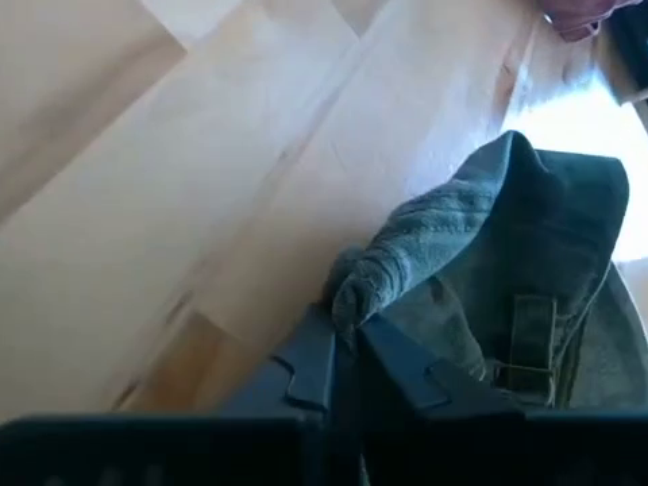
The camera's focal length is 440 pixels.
- How far are the surface at x=150, y=269 and the surface at x=537, y=239 from each other (centimetres)? Digits only.
= 14.4
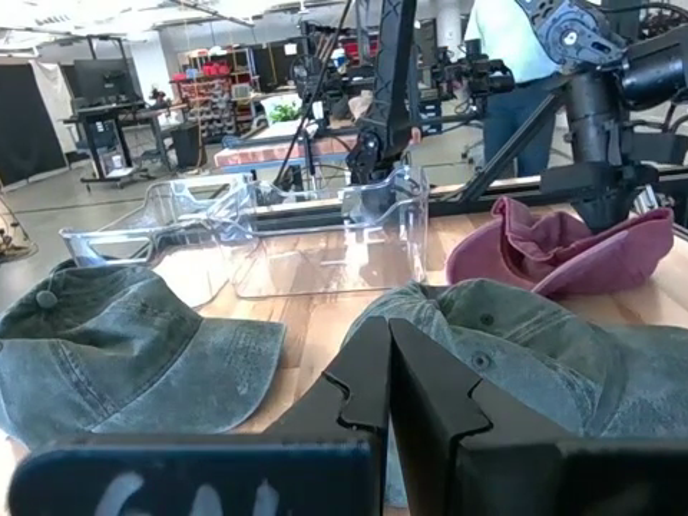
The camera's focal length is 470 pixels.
- How far are the surface at x=265, y=303 and the surface at x=684, y=321 from each other (centimetres)? Digits only.
= 40.9
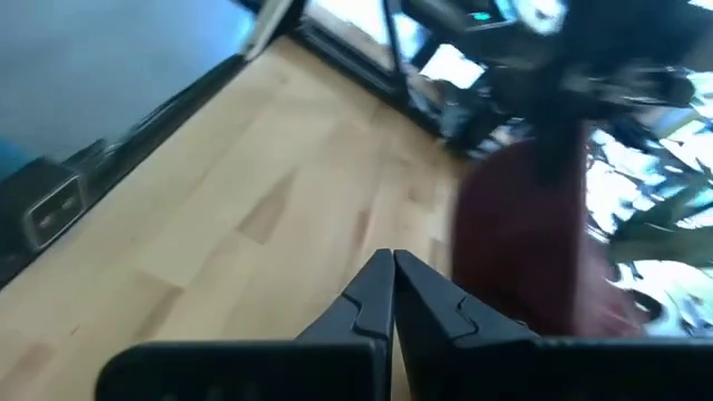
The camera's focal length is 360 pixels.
- How far are the surface at x=222, y=300 and the surface at x=211, y=328 from each other (centimetres)? Digits only.
= 2.4
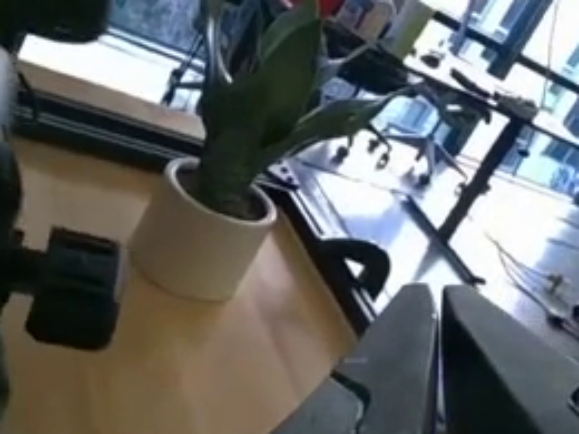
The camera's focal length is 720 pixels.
- How far are the surface at x=239, y=196 and the surface at x=426, y=81 from each other (centimetres)? Digits only.
= 262.6
